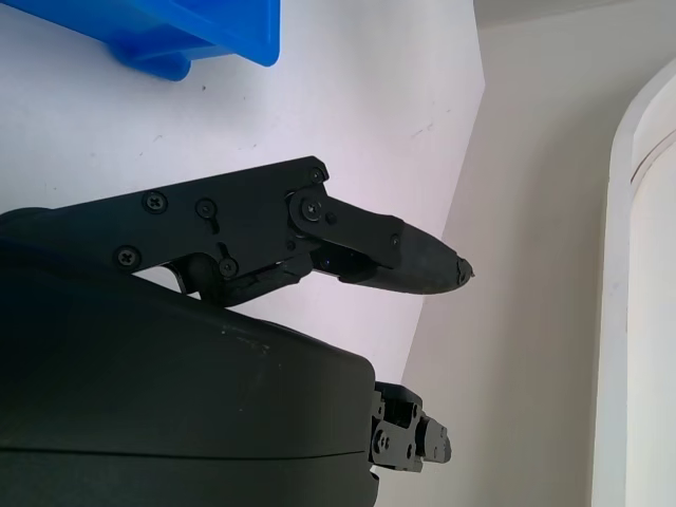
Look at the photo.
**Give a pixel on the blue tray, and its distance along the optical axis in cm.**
(181, 36), 17.8 cm

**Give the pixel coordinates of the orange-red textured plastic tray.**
can't see any orange-red textured plastic tray

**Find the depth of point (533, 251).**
~85.7 cm

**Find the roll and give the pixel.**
roll not found

